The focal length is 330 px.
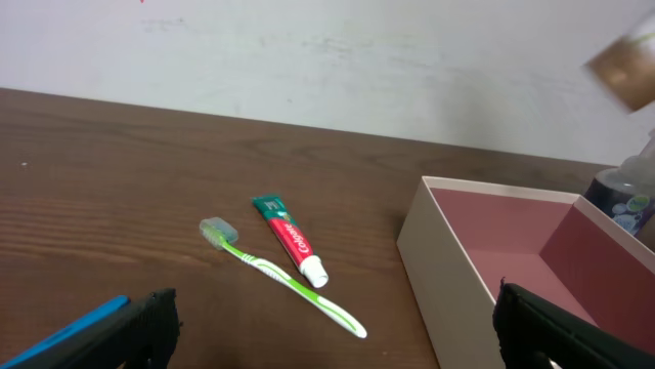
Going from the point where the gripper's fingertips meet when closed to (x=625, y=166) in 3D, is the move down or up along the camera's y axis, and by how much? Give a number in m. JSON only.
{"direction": "up", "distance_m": 0.056}

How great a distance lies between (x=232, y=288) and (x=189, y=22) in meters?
0.418

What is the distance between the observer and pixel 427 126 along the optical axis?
633 mm

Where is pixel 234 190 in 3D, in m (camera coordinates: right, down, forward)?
(-0.117, 0.006, 0.409)

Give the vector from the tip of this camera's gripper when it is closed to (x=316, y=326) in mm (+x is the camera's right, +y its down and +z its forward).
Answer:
(-10, 82, 177)

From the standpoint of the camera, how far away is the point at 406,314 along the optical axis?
0.983 feet

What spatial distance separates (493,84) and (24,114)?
74.8cm

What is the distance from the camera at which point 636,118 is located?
2.166 feet

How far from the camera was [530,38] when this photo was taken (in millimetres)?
557

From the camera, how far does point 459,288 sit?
24.2 centimetres

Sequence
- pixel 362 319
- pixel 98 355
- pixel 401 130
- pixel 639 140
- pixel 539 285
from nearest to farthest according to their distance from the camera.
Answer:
pixel 98 355
pixel 362 319
pixel 539 285
pixel 401 130
pixel 639 140

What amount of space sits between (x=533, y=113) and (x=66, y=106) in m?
0.813

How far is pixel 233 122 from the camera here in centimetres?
56.9

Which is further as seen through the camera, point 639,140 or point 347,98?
point 639,140

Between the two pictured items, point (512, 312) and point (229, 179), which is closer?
point (512, 312)

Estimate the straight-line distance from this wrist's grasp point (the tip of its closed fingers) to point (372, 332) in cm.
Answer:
20.6

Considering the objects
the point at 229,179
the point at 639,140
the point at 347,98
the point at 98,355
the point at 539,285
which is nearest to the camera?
the point at 98,355

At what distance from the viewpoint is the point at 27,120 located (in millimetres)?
458

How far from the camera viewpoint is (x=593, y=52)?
22.81 inches

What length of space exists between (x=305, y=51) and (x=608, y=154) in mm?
674

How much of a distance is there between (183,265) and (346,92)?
0.401m

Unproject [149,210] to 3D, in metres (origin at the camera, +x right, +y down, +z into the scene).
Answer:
(-0.192, 0.027, 0.352)

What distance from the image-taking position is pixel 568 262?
36.2cm

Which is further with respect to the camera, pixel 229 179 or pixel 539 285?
pixel 229 179

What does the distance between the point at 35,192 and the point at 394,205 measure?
40.9 centimetres

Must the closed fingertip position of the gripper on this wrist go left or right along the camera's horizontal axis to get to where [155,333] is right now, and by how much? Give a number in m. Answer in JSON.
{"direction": "left", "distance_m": 0.043}

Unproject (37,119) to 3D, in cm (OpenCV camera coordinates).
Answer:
(-41.4, -9.3, 46.5)
